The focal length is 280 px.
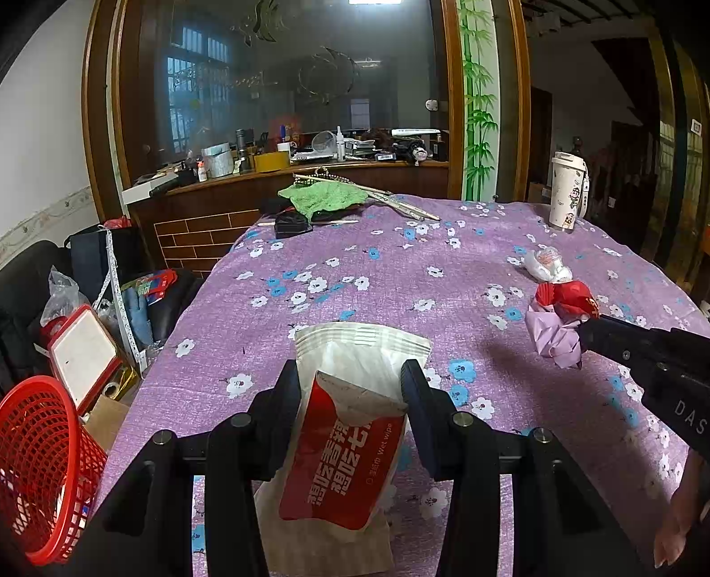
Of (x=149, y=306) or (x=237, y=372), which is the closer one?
(x=237, y=372)

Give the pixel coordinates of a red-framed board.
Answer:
(81, 354)

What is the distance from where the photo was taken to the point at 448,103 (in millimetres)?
668

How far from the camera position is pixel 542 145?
327.5 centimetres

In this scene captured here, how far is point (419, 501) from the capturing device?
0.120m

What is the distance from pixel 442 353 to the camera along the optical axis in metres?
0.224

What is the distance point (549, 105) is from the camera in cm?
288.5

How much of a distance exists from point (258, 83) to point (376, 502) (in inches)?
42.80

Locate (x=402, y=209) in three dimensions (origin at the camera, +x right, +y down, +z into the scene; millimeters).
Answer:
(96, -160, 539)

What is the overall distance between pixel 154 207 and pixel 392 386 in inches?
42.99

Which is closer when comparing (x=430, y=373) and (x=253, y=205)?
(x=430, y=373)

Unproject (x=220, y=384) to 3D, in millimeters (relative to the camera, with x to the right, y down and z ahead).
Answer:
(-109, 77, 195)

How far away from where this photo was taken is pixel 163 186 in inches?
28.88

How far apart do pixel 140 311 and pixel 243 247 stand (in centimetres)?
57.0

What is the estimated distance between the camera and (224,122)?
0.801 m

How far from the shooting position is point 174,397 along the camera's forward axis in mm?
178

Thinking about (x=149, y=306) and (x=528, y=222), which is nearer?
(x=528, y=222)

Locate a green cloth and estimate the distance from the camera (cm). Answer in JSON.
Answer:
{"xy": [320, 197], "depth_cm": 49.9}

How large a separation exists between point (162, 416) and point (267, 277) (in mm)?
217

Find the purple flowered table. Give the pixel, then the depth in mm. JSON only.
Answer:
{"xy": [391, 275], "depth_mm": 335}

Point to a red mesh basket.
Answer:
(38,463)
